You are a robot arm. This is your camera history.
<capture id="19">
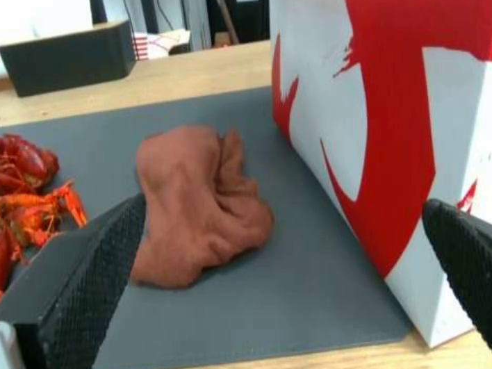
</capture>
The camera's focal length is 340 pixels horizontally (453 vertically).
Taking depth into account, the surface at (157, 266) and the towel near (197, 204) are 50 mm apart.
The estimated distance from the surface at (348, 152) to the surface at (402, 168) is 58 mm.
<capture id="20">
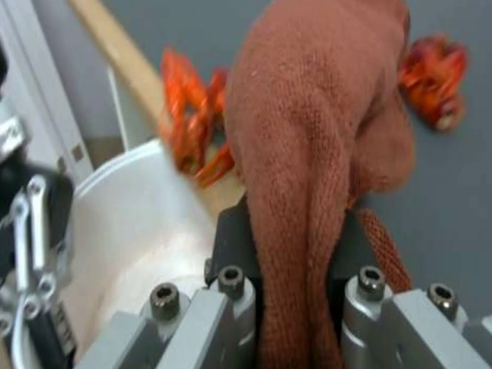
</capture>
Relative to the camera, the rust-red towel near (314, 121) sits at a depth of 109 mm.
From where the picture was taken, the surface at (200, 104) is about 270 mm away.
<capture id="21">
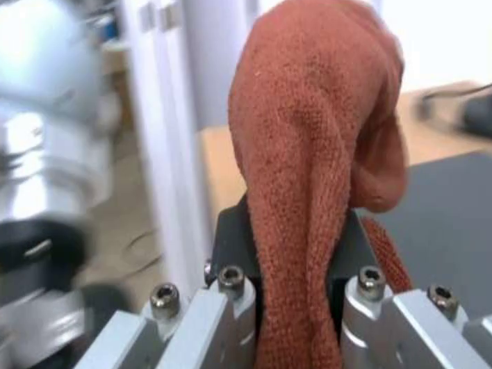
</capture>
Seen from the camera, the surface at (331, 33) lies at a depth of 126 mm.
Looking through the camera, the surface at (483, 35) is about 758 mm away.
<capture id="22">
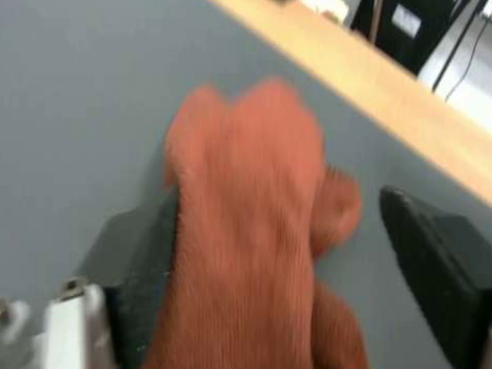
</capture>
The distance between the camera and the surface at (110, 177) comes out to 193 mm.
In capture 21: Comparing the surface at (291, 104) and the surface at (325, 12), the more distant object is the surface at (325, 12).
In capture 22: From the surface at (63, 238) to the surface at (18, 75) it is 112 mm.
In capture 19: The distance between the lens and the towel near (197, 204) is 288 mm.
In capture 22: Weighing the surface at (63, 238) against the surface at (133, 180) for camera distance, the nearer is the surface at (63, 238).
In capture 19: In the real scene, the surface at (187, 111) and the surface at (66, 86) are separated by 336 mm, point to point.
